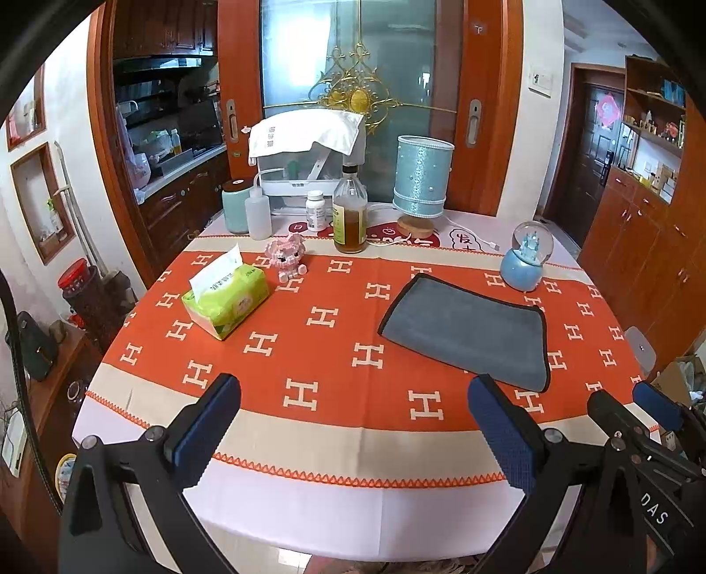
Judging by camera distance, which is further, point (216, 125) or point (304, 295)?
point (216, 125)

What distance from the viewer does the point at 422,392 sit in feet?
1.18

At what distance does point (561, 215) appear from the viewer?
2.52 m

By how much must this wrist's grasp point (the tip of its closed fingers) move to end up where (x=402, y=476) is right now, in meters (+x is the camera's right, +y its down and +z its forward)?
(0.062, 0.179, 0.144)

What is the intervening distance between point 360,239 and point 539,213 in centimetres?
331.9

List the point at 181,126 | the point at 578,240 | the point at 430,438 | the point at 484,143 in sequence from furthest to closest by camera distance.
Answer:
the point at 578,240 → the point at 181,126 → the point at 484,143 → the point at 430,438

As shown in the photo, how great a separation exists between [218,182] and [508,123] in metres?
1.99

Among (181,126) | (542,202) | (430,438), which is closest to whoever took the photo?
(430,438)

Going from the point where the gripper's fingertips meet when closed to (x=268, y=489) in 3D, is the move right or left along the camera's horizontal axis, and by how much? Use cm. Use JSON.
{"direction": "left", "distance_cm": 10.0}

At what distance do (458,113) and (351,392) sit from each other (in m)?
0.81

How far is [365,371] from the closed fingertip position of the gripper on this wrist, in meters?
0.27

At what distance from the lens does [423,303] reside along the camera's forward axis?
1.581ft

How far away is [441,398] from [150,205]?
1.61 metres

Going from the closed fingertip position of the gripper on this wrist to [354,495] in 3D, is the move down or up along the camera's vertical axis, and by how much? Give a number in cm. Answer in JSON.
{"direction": "down", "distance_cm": 19.5}

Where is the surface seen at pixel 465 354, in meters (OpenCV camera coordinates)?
(0.180, 0.088, 0.399)

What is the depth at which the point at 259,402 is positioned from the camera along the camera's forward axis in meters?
0.34

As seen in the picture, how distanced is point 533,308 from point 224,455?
579 mm

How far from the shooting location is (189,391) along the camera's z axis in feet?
1.14

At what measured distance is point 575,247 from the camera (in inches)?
86.87

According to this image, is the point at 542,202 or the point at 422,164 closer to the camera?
the point at 422,164

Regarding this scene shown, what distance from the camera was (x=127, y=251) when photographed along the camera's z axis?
105.1cm

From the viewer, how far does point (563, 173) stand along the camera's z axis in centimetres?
226.2

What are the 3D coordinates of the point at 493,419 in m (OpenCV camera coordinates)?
(0.054, 0.046, 0.086)

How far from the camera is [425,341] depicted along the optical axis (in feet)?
1.37

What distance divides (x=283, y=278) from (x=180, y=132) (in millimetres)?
2251

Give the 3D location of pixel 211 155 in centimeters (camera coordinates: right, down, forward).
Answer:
(-104.2, -106.8, 162.5)

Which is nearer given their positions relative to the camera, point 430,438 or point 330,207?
point 430,438
